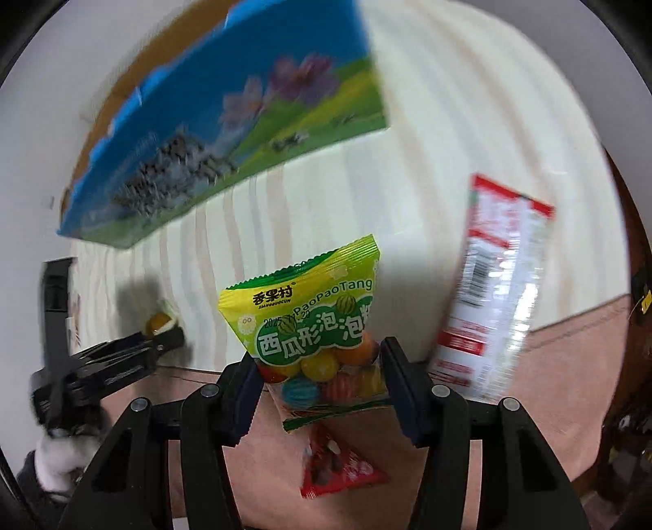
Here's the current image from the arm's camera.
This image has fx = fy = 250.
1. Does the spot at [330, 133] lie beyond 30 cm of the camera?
No.
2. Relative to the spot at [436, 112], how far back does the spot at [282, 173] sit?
3.5 cm.
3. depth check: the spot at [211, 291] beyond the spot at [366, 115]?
Yes.
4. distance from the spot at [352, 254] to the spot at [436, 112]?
11.6 cm.
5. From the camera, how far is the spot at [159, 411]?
6.4 cm.
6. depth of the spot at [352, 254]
8.4 cm.
